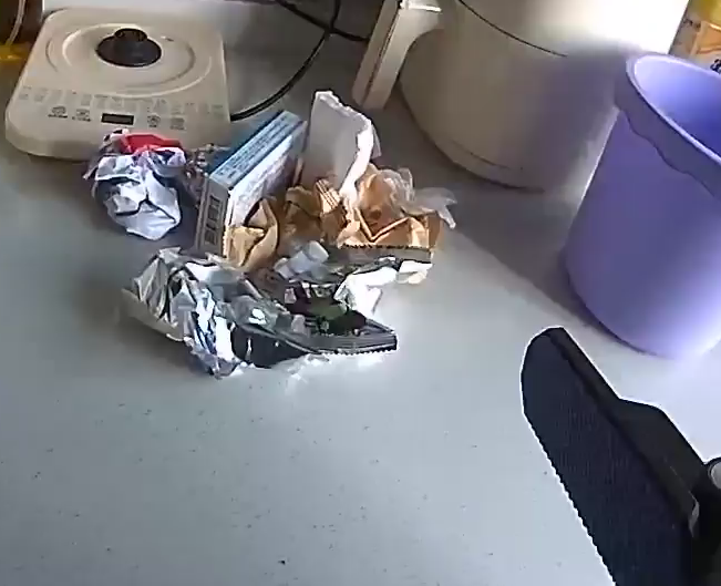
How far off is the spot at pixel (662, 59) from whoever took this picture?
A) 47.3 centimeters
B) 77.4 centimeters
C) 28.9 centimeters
A
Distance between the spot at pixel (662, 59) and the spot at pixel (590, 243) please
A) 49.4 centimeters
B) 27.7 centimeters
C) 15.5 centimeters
C
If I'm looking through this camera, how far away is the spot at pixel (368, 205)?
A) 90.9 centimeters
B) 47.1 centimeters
B
